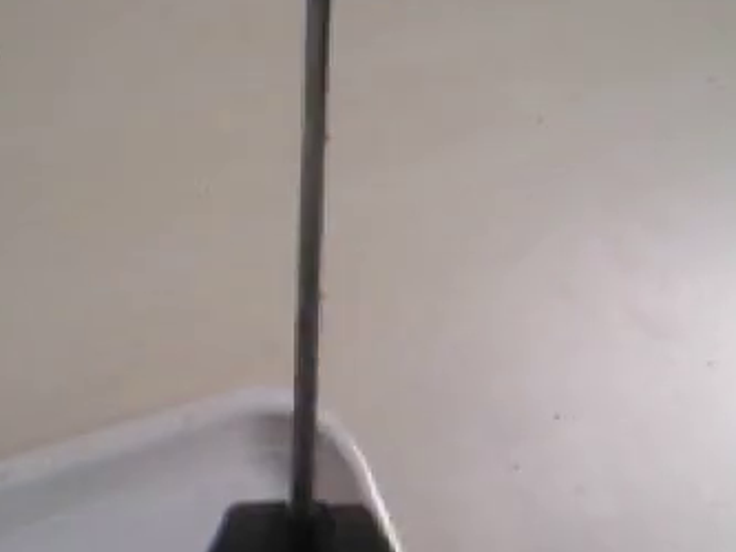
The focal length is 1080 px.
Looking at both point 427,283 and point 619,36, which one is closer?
point 427,283

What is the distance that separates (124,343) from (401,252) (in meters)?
0.104

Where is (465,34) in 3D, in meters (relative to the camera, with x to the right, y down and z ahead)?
(0.037, -0.092, 0.418)

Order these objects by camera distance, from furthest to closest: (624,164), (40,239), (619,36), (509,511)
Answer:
(619,36), (624,164), (509,511), (40,239)

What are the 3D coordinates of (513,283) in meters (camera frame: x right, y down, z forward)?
(0.050, 0.003, 0.377)

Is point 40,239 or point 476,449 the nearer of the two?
point 40,239

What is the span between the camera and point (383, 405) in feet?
1.074

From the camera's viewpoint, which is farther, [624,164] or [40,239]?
[624,164]

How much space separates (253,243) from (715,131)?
0.784ft

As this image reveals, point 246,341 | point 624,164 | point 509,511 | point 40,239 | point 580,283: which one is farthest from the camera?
point 624,164

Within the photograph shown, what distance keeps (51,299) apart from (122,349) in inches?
0.91

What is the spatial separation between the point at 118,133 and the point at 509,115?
158mm

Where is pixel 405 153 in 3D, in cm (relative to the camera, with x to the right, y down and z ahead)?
(1.3, -4.2, 37.6)

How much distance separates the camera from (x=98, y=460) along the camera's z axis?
267mm

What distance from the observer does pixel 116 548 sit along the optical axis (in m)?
0.266

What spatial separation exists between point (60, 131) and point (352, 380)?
0.112 m

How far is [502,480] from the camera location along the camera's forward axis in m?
0.339

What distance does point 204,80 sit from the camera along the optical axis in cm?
34.3

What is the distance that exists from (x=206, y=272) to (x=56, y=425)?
66 millimetres

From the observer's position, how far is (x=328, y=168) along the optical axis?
356mm

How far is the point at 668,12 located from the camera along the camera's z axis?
49.4 centimetres

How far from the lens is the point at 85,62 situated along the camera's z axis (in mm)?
322

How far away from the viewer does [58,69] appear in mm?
316
